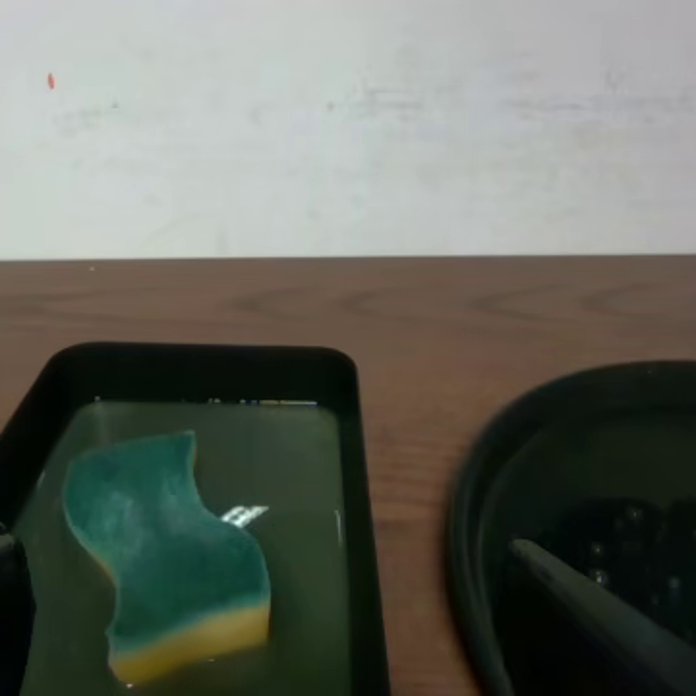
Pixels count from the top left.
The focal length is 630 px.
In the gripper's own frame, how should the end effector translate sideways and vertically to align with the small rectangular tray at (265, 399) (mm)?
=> right: 1 mm / down: 132 mm
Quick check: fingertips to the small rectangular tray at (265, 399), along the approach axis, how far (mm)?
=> about 275 mm
